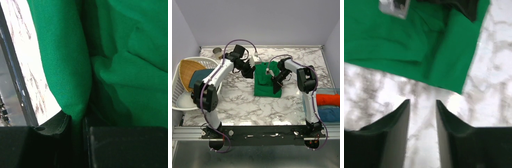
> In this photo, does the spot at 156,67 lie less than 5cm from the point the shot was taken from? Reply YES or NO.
NO.
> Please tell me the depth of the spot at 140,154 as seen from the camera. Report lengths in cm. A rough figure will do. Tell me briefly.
3cm from the camera.
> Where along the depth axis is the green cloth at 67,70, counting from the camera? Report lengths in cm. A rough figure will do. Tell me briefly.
The green cloth at 67,70 sits about 10cm away.
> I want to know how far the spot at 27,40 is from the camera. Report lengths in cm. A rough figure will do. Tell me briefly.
Somewhere near 25cm.
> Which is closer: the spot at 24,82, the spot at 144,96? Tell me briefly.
The spot at 144,96.
